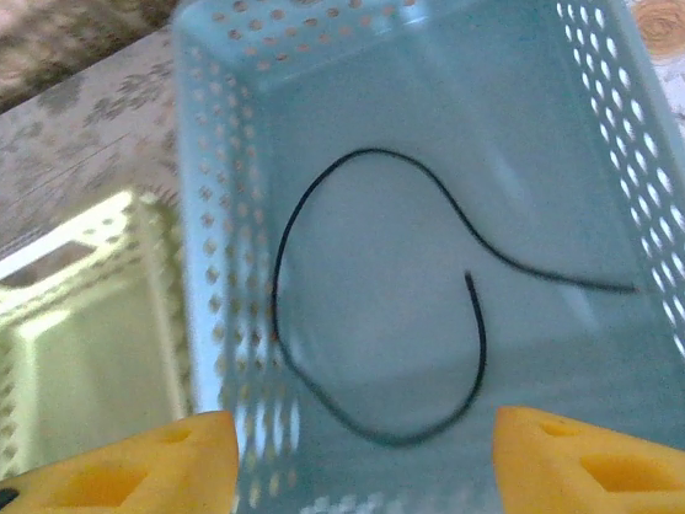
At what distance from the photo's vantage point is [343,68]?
314 mm

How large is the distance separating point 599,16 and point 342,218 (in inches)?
6.49

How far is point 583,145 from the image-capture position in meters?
0.244

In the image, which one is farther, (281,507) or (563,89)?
(563,89)

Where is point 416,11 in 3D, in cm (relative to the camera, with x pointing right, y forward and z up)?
(4.5, 29.0, 15.1)

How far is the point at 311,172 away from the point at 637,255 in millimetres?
189

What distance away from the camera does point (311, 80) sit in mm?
321

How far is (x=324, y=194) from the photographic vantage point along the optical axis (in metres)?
0.301

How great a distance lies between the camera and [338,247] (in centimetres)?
29.0

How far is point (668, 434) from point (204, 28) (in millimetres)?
316

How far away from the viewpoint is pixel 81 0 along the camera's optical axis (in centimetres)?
38.2

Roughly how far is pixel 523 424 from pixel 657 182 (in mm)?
144

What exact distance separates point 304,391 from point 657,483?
22.6cm

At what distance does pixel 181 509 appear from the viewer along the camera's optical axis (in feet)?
0.226

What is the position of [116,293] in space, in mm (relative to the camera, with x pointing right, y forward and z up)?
(-164, 352, -26)

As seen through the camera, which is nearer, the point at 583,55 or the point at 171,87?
the point at 583,55

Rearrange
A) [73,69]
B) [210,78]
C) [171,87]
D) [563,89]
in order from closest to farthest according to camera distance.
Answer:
[563,89]
[210,78]
[171,87]
[73,69]

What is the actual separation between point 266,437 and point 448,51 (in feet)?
0.797

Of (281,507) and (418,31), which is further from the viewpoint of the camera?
(418,31)

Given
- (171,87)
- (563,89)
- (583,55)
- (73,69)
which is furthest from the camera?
(73,69)

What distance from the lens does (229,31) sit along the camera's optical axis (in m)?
0.284

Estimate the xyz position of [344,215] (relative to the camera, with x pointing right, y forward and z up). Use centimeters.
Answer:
(0.2, 29.2, 2.5)

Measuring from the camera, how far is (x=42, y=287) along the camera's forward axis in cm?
32.4
